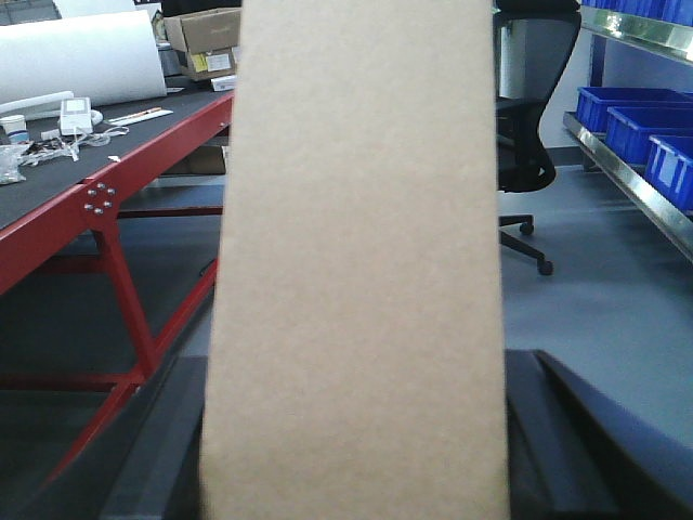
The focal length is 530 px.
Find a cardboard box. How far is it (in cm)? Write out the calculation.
Pixel: (357, 271)
Endpoints: (220, 260), (499, 260)
Span in pixels = 499 - 220 = 279 px
Actual span: about 4.5 cm
Depth = focal length * actual span / span in pixels = 530 * 4.5 / 279 = 8.5 cm
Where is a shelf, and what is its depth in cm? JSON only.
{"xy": [639, 184], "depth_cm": 197.1}
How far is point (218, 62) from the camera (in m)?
2.164
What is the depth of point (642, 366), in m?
1.611
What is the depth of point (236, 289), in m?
0.085
